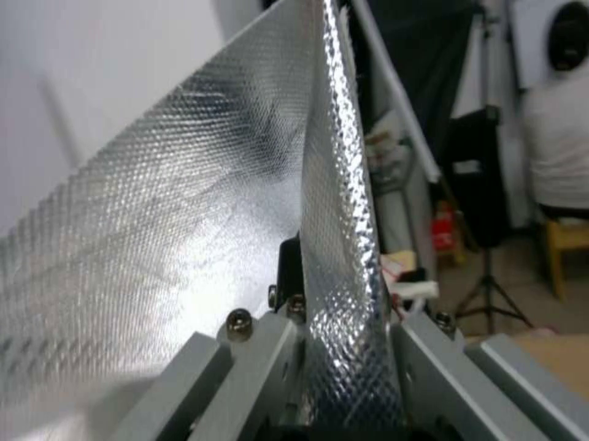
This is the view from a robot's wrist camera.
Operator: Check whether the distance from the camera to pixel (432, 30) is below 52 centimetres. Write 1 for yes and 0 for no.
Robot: 0
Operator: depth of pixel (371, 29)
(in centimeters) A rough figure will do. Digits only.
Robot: 92
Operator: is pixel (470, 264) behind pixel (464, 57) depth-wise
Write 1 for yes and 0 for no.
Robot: 1
